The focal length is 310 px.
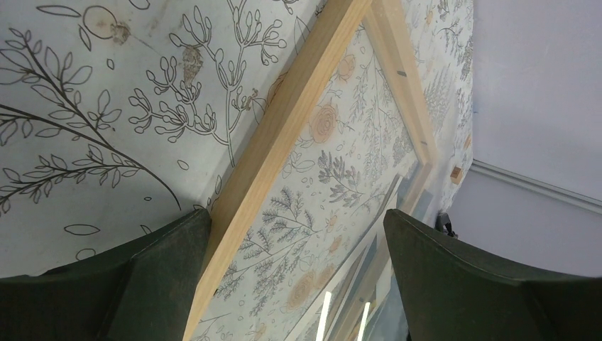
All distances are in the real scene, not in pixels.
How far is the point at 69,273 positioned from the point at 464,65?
487 millimetres

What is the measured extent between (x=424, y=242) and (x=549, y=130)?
613 millimetres

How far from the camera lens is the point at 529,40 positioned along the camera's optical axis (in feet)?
1.219

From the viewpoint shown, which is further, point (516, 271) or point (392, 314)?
point (392, 314)

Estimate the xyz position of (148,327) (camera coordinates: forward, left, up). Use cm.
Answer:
(8.9, 4.5, -4.5)

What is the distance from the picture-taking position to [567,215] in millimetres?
811

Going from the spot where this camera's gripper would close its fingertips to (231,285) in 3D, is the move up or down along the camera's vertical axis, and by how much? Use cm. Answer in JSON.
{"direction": "down", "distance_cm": 5.2}

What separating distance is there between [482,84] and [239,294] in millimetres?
517

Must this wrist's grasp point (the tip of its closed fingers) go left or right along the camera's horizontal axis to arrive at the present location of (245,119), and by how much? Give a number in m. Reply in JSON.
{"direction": "left", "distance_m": 0.026}

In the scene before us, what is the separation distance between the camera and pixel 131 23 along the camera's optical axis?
0.096m

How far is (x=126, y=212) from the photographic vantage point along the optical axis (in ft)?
0.391

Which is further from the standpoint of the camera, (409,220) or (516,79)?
(516,79)

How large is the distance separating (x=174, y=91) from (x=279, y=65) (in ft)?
0.187

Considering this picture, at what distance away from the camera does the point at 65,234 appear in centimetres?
10.5

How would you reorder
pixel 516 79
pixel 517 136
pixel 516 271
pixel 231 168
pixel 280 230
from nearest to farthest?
1. pixel 516 271
2. pixel 231 168
3. pixel 280 230
4. pixel 516 79
5. pixel 517 136

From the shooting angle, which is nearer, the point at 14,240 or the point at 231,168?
the point at 14,240

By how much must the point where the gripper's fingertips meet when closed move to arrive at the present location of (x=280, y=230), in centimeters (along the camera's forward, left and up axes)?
(6.3, 1.3, -2.1)

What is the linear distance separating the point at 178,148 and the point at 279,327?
21.1cm

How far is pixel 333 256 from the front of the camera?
1.020 ft

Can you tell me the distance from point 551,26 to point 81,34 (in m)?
0.441

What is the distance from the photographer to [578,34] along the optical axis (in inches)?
13.07

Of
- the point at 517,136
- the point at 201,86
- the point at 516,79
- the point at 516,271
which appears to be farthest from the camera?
the point at 517,136

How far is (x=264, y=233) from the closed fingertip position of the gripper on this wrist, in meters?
0.058

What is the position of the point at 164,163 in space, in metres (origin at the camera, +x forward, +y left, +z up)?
(0.124, 0.056, 0.004)

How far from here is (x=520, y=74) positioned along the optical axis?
0.439 meters

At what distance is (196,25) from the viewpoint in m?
0.113

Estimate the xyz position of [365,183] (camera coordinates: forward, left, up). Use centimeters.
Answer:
(30.3, -6.3, -1.0)
